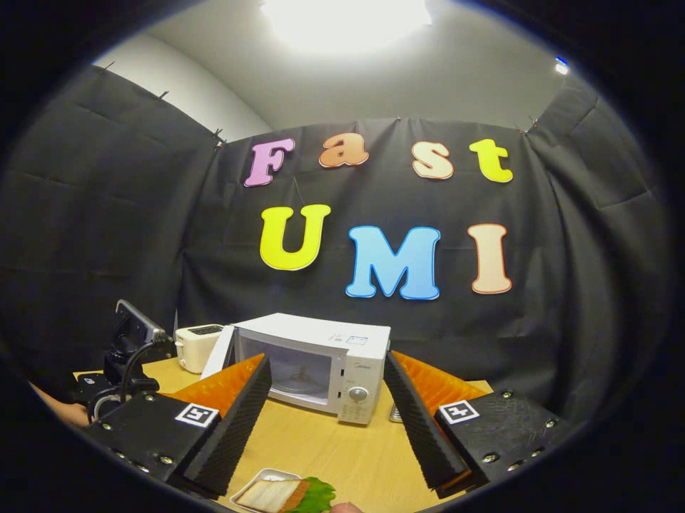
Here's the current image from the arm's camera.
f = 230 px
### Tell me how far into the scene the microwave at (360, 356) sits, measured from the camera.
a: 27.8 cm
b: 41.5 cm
b

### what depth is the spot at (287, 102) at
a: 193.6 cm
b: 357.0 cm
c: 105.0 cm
a

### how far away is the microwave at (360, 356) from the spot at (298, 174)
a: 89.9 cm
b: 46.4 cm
a

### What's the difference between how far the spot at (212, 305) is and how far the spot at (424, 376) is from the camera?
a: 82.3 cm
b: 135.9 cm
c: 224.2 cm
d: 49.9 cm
a

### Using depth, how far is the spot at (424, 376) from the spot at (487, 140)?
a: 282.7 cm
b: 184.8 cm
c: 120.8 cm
c

